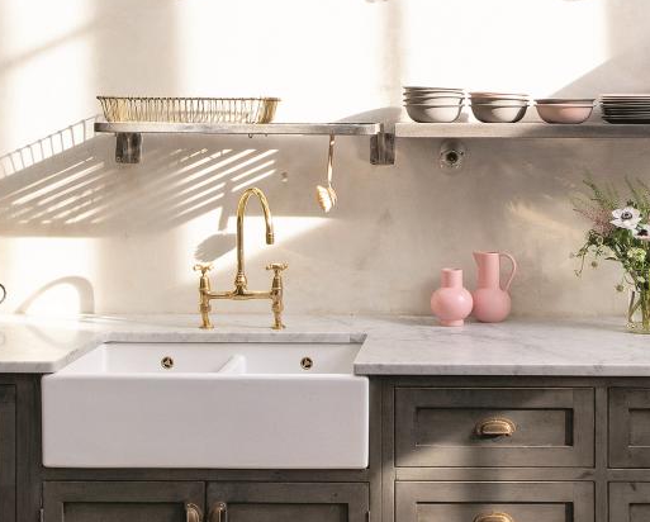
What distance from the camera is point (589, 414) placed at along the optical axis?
342 centimetres

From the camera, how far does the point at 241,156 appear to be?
14.0 ft

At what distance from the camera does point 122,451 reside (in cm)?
351

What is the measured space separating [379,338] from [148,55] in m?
1.10

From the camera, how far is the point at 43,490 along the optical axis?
140 inches

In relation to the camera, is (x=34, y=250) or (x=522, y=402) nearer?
(x=522, y=402)

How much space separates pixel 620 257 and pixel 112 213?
4.83 ft

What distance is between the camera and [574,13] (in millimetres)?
4104

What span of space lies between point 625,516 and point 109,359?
144 centimetres

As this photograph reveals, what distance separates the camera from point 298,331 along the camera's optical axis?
12.9 feet

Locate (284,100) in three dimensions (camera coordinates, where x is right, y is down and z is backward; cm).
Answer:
(-11, -46, -419)

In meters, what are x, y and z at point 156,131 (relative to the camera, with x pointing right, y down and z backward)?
(-0.44, -0.34, -3.95)

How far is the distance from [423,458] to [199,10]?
4.95ft

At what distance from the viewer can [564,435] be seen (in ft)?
11.3

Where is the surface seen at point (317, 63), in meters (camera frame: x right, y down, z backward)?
(-0.02, -0.56, -4.19)

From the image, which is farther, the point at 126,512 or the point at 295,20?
the point at 295,20

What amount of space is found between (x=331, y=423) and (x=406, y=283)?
2.81 feet

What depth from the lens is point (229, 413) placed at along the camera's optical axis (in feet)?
11.4

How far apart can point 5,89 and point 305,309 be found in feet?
3.47

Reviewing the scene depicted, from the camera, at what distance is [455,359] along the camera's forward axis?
349cm
